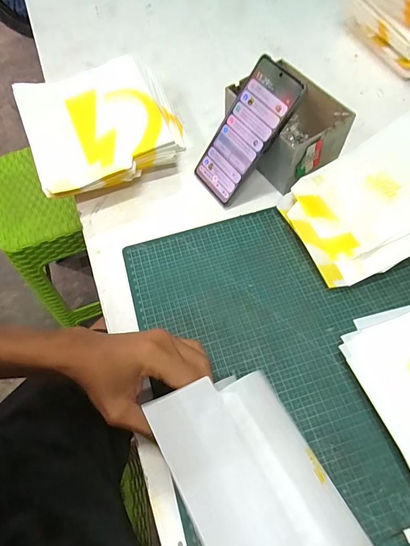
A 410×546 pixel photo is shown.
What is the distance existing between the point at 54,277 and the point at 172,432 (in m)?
1.068

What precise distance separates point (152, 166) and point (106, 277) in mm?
173

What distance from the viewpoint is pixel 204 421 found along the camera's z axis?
0.823ft

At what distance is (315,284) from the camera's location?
15.78 inches

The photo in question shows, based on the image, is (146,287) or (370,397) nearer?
(370,397)

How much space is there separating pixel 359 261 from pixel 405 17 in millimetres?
410

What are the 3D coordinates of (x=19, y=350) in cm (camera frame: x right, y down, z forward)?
(-16.9, 7.0, 31.6)

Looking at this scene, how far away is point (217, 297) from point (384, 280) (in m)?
0.194

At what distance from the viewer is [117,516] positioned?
1.350ft

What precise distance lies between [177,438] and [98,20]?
79.9cm

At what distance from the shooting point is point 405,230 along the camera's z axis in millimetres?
395

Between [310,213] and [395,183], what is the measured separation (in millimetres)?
113

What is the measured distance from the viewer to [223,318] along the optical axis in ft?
1.269

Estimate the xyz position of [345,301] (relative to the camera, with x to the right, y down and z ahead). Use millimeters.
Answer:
(158, 32, 390)

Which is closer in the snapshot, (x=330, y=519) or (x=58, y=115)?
(x=330, y=519)

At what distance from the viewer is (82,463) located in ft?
1.380

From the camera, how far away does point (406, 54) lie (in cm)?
53.8

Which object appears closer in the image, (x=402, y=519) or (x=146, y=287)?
(x=402, y=519)

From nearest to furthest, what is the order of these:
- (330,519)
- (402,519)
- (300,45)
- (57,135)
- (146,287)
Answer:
1. (330,519)
2. (402,519)
3. (146,287)
4. (57,135)
5. (300,45)

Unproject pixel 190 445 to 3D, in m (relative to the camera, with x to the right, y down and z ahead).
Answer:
(-0.010, 0.118, 0.238)

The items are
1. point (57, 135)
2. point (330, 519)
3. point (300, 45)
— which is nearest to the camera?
point (330, 519)

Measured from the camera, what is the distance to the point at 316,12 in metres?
0.672

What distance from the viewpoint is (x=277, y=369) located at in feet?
1.177
